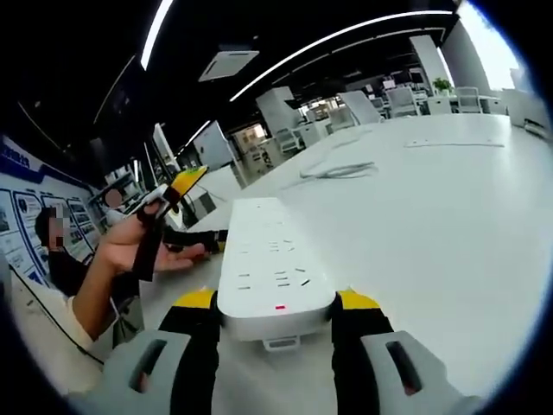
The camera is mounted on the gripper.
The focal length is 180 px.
> Does the spot at (x=329, y=173) fall at a range of less than 17 centimetres from the camera?
Nope.
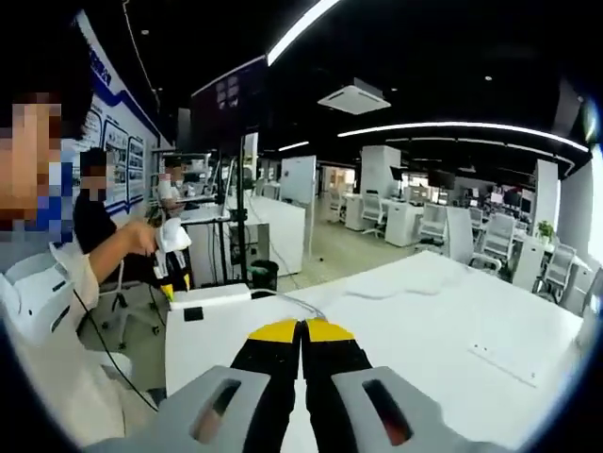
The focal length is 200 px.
> Does the spot at (x=193, y=362) fall at a range of less than 12 centimetres from the camera?
Nope.
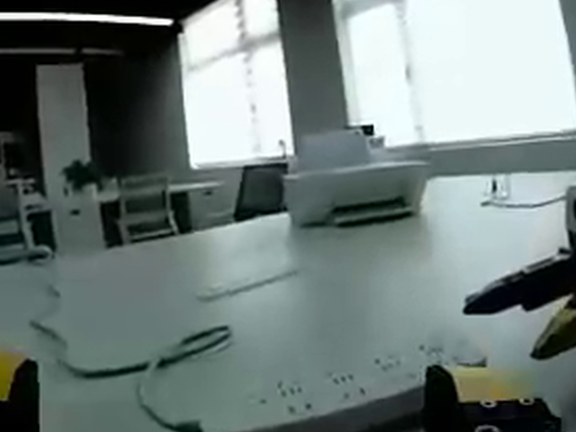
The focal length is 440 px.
> Does the spot at (x=53, y=172) fall at a range of less than 300 centimetres from the camera?
Nope.
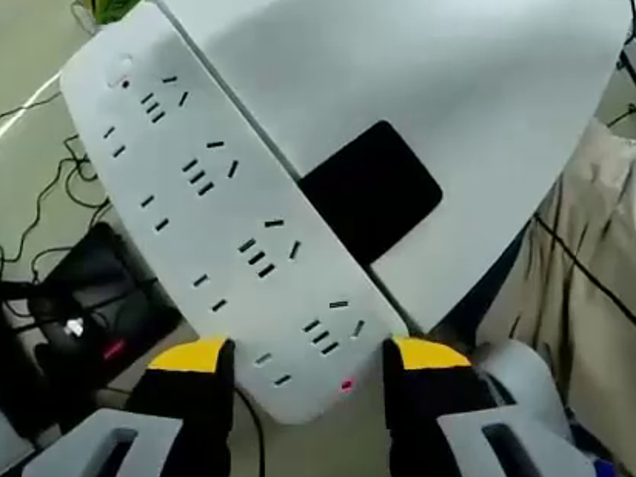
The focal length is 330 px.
> Does the spot at (x=287, y=402) fall at a range of less than 20 centimetres from the camera?
Yep.
